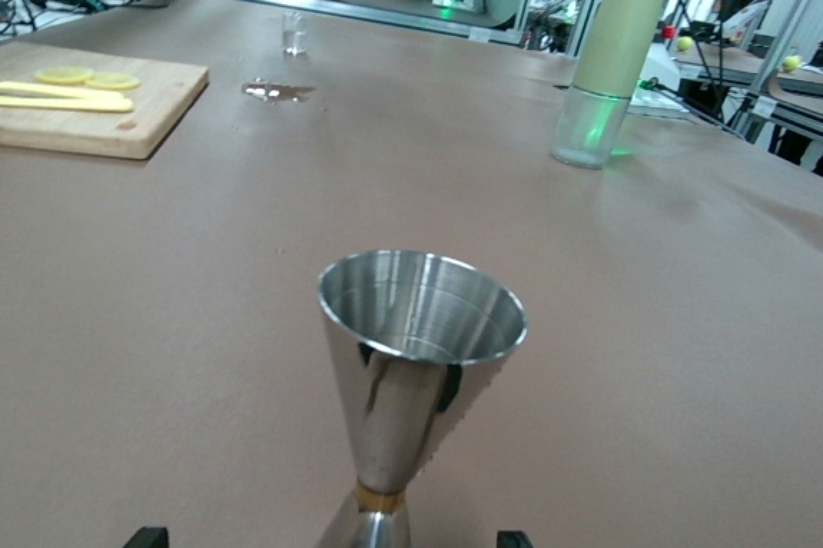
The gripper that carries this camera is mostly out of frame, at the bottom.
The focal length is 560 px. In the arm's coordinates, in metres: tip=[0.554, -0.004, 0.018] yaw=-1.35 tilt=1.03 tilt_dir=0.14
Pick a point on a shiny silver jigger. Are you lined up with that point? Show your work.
Shiny silver jigger: pixel (424, 328)
Spot straight below the gripper: (335, 540)
Offset right in the picture ~ 0.016 m
Offset up in the picture ~ 0.018 m
Picture right, in the arm's axes = (cos(yaw), sin(yaw)) = (cos(-1.35), sin(-1.35)) = (0.219, -0.976)
Picture up, in the arm's axes = (-sin(yaw), cos(yaw)) = (0.976, 0.219)
Move = offset right * picture right + offset up * picture up = 0.016 * (0.219, -0.976) + 0.018 * (0.976, 0.219) = (0.021, -0.012) m
New position = tip + move = (0.554, -0.004) + (0.021, -0.012) = (0.575, -0.016) m
Length of the move = sqrt(0.021**2 + (-0.012)**2) = 0.024 m
Lined up (within 0.02 m)? 0.024 >= 0.02, so no
